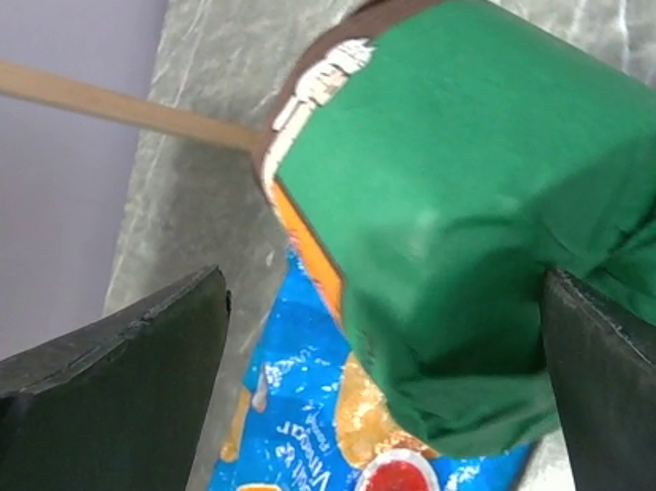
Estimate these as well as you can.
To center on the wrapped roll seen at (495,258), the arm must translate right.
